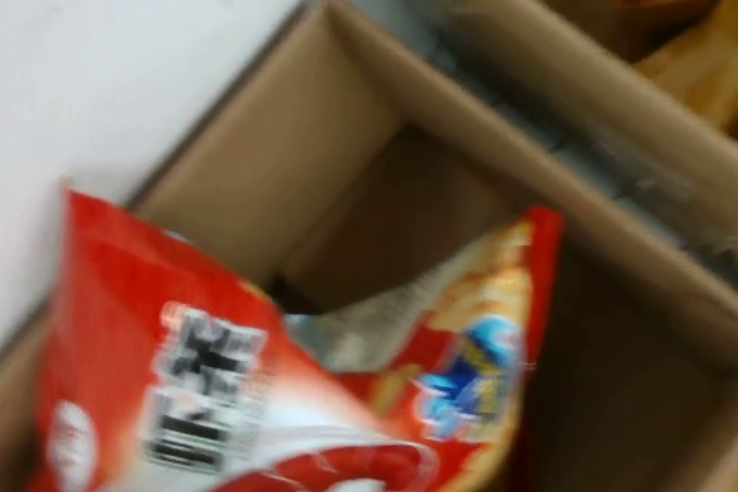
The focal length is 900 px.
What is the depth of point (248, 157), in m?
0.359
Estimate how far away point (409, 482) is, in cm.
31.4
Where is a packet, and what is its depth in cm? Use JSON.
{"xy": [184, 408], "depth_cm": 29.4}
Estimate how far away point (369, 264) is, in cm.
44.6
